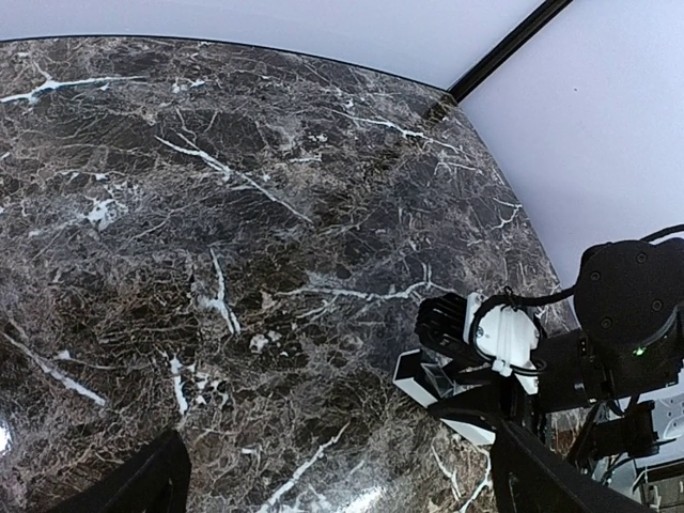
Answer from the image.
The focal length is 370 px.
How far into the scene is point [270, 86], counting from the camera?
41 cm

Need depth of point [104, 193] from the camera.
25 cm

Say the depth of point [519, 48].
66 cm

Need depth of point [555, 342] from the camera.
22 cm

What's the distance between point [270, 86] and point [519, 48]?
61 cm

